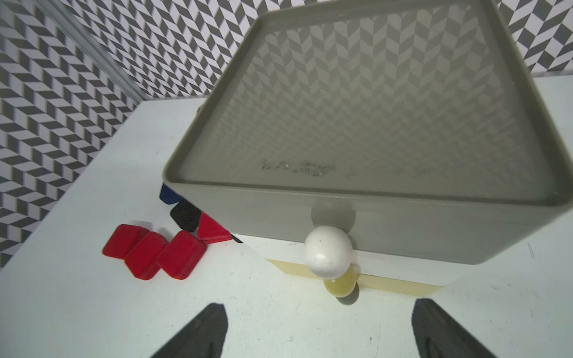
Query: Compute the depth of the white knob located at (329, 251) in camera coordinates. In metres, please.
Result: 0.112 m.
Query: How far off is the yellow knob located at (340, 285) from whoever took this picture? In metres, please.
Result: 0.171 m.
Query: Hey, which is nearer the camera, the spot at pixel (152, 251) or the spot at pixel (503, 348)?
Result: The spot at pixel (503, 348).
